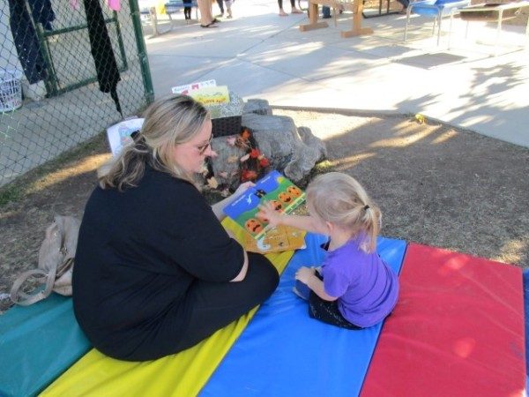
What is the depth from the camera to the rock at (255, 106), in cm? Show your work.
Opposite edges: (243, 107), (271, 109)
Physical size across the line of sight ≈ 27.7 cm
Size in the image = sqrt((271 - 243)^2 + (109 - 107)^2) = 28 px
Focal length ≈ 460 px
Distance = focal length * physical size / size in the image = 460 * 27.7 / 28 = 455.1 cm
